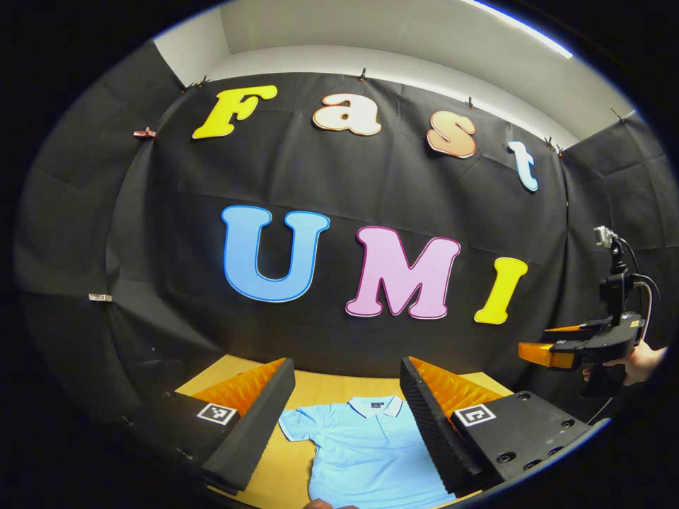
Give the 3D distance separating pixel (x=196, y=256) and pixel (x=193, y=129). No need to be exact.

58 cm.

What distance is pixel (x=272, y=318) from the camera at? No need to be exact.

67 cm.

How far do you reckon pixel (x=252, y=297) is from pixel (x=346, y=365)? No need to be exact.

42 cm.

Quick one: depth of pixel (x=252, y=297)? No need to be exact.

65 cm.

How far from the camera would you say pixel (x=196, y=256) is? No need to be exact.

62 cm.

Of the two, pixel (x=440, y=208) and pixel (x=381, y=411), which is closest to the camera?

Pixel (x=381, y=411).

